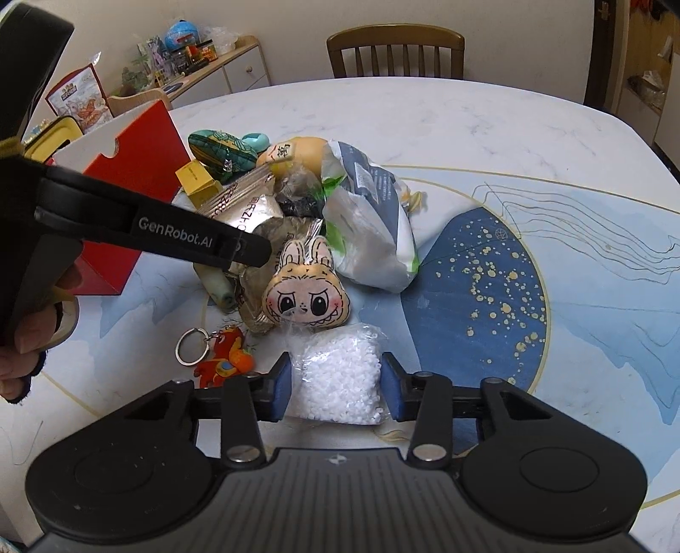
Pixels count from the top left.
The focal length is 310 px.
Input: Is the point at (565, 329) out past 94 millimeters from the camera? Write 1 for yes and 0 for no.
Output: 1
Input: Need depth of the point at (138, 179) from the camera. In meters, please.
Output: 0.272
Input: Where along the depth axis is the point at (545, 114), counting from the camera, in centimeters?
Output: 34.4
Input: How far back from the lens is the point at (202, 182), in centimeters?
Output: 28.2
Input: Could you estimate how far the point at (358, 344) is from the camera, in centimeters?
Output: 14.0
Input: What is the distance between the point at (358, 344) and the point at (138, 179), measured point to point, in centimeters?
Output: 28.7
